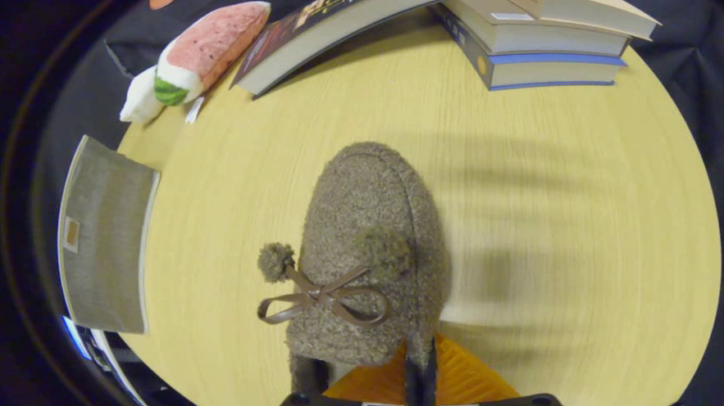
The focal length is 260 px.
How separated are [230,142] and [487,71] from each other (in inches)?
11.24

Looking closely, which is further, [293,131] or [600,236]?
[293,131]

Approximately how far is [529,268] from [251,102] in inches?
14.31

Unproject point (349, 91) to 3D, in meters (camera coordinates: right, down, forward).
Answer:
(-0.019, -0.132, 0.253)

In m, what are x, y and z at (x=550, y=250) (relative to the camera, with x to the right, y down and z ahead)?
(0.127, 0.037, 0.144)

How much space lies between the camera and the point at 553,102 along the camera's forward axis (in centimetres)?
18.5

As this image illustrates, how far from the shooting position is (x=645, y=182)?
0.128 m

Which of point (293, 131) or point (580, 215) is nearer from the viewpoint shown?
point (580, 215)

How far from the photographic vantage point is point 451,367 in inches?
3.57

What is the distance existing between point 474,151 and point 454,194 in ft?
0.151

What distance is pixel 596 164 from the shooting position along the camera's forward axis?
152mm

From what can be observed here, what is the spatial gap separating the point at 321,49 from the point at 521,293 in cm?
32.0

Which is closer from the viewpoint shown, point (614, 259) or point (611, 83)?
point (614, 259)

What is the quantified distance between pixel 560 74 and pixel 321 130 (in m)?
0.243

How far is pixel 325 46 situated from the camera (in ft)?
0.774

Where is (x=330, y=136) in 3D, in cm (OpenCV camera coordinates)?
(-3.1, -6.9, 23.4)

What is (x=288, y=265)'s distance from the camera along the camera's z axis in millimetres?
125

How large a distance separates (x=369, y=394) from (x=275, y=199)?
0.622 feet

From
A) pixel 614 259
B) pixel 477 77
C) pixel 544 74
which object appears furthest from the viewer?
pixel 477 77

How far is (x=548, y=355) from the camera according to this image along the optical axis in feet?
0.378

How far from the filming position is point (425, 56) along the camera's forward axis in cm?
24.8

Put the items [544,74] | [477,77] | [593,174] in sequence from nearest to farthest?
[593,174], [544,74], [477,77]

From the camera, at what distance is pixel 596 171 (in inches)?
5.91
